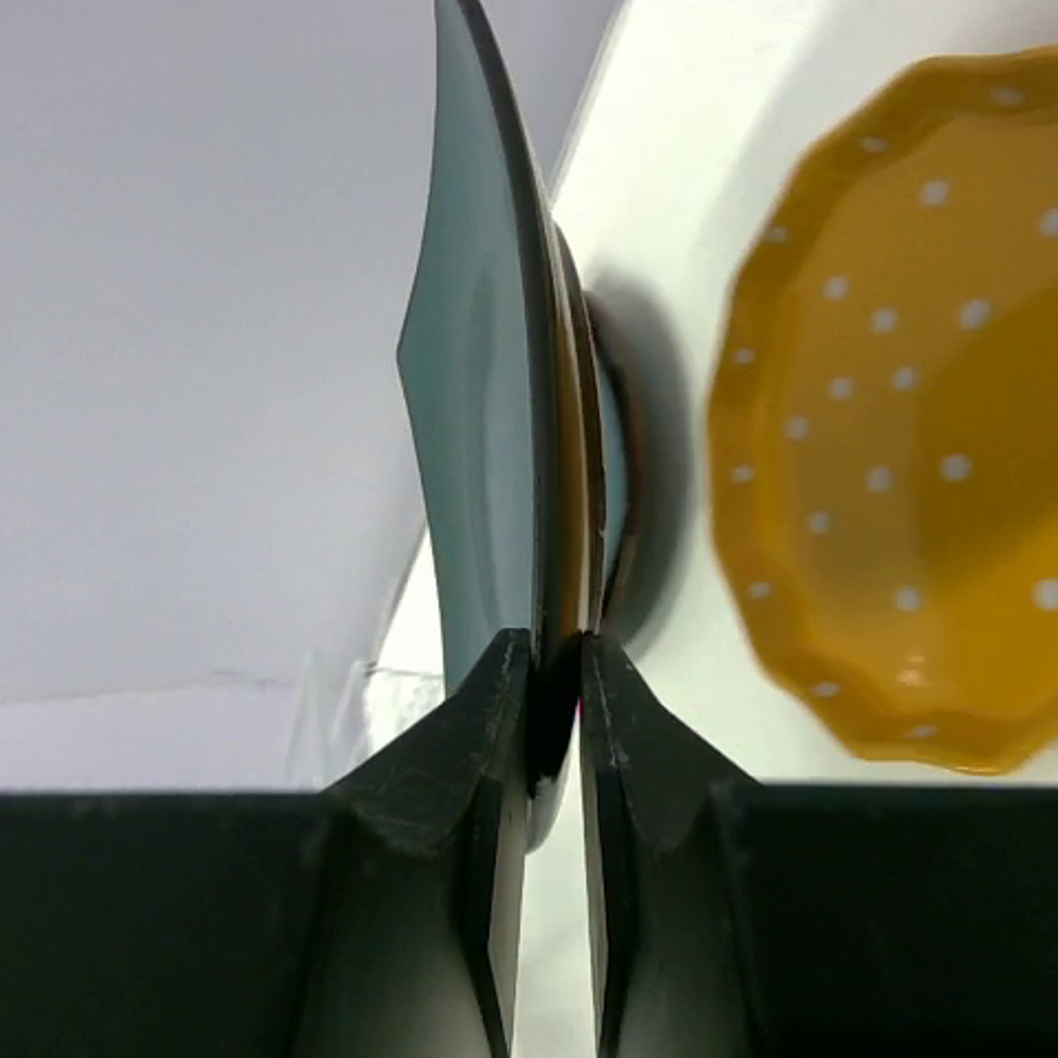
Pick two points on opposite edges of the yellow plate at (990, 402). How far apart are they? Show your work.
Real size ≈ 18.1 cm
Opposite edges: (988, 58), (988, 770)
Size in the image = 770 − 58 = 712 px
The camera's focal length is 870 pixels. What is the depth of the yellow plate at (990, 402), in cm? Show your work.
Distance = focal length × real size / size in the image = 870 × 18.1 / 712 = 22.1 cm
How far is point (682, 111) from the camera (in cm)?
40.2
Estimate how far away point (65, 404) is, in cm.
63.9
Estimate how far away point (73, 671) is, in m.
0.95
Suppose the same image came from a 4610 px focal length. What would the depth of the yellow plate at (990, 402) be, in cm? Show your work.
Distance = focal length × real size / size in the image = 4610 × 18.1 / 712 = 117.2 cm
